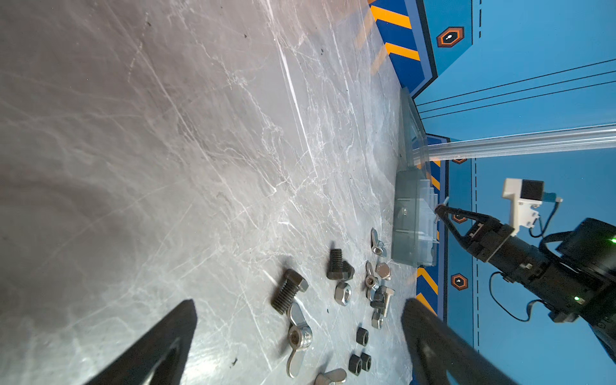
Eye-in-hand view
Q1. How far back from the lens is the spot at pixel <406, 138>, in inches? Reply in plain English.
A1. From the lens, the spot at pixel <406, 138> is about 21.2in away.

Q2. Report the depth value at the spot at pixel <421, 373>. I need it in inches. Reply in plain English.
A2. In camera coordinates, the spot at pixel <421, 373> has a depth of 3.4in.

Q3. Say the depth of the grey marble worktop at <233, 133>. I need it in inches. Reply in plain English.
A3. In this image, the depth of the grey marble worktop at <233, 133> is roughly 6.5in.

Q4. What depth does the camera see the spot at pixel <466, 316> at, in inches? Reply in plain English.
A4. The distance between the lens and the spot at pixel <466, 316> is 25.7in.

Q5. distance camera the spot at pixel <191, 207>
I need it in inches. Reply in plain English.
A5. The depth at the spot at pixel <191, 207> is 5.5in.

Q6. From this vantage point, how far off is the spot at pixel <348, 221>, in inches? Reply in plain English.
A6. From the lens, the spot at pixel <348, 221> is about 12.3in away.

